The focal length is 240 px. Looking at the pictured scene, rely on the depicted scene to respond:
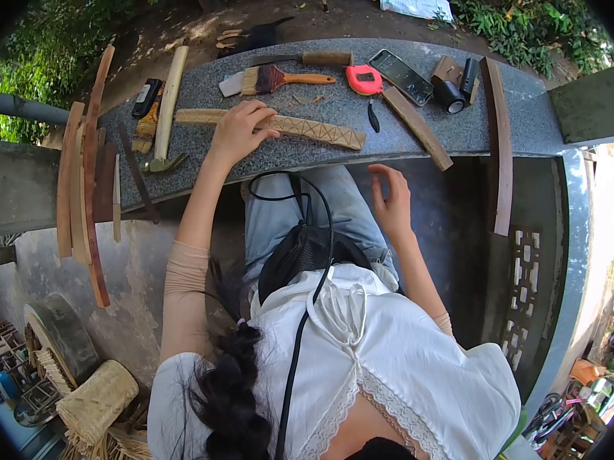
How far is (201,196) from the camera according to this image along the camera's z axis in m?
0.331

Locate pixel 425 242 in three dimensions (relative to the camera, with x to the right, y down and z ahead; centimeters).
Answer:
(56.2, 5.7, 101.9)

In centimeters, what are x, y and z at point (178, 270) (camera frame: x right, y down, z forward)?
(-18.6, 5.9, 30.2)

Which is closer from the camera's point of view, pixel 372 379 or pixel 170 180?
pixel 372 379

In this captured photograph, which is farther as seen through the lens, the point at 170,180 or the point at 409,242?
the point at 170,180

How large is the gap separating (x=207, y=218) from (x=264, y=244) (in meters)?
0.176

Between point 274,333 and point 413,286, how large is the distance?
26.0 cm

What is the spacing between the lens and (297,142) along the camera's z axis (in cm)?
42.1

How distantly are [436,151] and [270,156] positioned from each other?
0.325 meters

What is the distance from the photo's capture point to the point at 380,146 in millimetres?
417

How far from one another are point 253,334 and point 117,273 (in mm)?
1370

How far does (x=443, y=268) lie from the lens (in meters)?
1.028

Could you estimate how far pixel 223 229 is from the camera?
3.186ft

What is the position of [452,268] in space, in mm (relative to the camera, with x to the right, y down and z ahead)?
(748, 197, 1034)

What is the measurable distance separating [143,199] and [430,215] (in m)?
1.115

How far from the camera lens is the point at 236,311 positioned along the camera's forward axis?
9.33 inches

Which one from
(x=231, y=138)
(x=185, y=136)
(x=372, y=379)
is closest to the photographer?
(x=372, y=379)

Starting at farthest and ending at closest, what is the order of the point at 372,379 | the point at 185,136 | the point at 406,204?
the point at 185,136 > the point at 406,204 > the point at 372,379

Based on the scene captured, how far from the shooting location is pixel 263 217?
0.519 m

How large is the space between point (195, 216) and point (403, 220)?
331mm

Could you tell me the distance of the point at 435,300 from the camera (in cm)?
34.9

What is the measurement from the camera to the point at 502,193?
0.379 meters

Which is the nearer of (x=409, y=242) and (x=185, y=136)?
(x=409, y=242)
